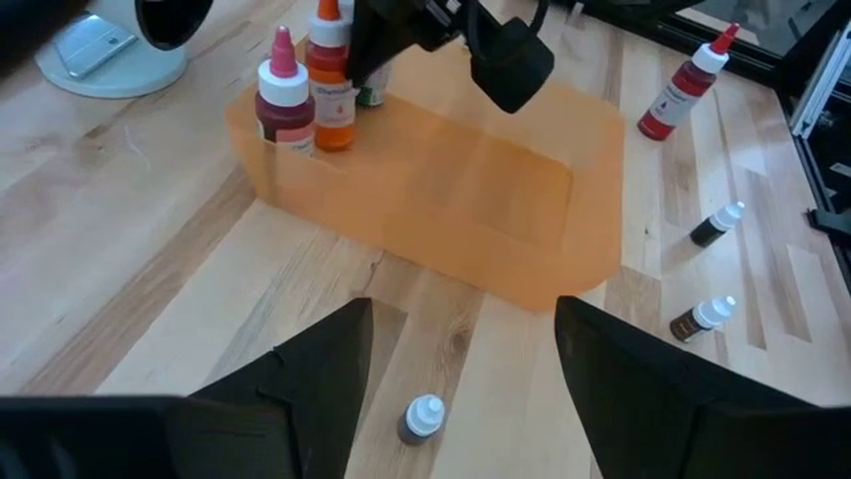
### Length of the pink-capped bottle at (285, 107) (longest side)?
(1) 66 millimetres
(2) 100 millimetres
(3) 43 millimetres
(1)

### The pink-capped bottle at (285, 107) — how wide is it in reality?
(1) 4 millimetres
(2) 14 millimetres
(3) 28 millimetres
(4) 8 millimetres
(3)

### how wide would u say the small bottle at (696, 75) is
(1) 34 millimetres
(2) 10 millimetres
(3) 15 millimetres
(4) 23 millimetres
(1)

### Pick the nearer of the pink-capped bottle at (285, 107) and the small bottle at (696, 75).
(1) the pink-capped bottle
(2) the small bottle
(1)

